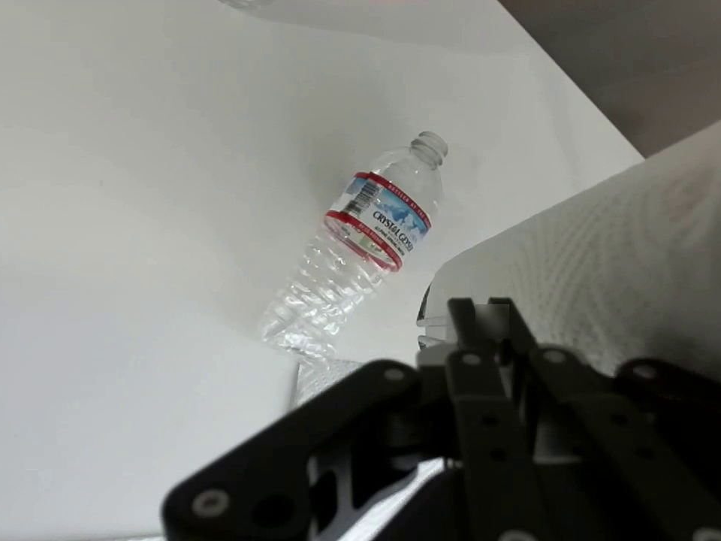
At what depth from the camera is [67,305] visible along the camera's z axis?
1.192ft

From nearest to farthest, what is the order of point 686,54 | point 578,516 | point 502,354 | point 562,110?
point 578,516, point 502,354, point 562,110, point 686,54

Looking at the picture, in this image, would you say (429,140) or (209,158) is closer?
(209,158)

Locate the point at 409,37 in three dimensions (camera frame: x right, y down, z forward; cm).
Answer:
(4.0, -18.5, 43.9)

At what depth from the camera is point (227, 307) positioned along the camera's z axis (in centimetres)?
40.3

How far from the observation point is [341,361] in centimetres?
44.1

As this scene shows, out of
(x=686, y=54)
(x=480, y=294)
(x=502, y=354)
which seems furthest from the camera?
(x=686, y=54)

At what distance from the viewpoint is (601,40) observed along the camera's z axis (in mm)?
968

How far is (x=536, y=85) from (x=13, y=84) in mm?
402

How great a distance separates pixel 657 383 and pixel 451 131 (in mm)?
378

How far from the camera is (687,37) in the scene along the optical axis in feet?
2.826

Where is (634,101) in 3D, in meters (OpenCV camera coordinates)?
(0.509, -0.315, 1.006)

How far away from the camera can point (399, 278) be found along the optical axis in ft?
1.498

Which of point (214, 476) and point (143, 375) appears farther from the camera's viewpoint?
point (143, 375)

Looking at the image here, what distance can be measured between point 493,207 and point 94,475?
0.372 m

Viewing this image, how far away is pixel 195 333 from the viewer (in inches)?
15.59

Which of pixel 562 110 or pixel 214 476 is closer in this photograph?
pixel 214 476

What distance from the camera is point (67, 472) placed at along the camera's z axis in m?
0.372

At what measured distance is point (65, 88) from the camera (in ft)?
1.153

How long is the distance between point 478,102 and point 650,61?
0.644 metres

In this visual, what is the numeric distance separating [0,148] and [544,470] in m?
0.368

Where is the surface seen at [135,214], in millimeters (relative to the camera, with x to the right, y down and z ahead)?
(-149, -37, 374)

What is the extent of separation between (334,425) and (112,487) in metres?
0.347
